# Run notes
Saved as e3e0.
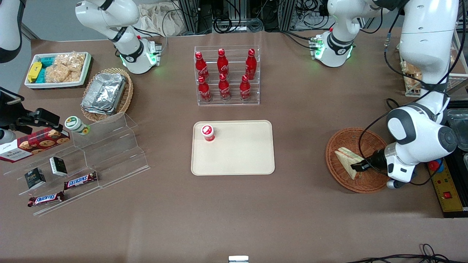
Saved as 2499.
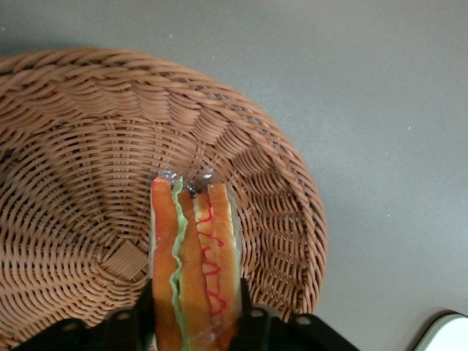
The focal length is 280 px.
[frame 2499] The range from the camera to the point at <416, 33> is 24.1cm.
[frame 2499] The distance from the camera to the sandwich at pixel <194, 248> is 14.1cm.
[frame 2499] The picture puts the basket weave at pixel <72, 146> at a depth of 18.7cm.
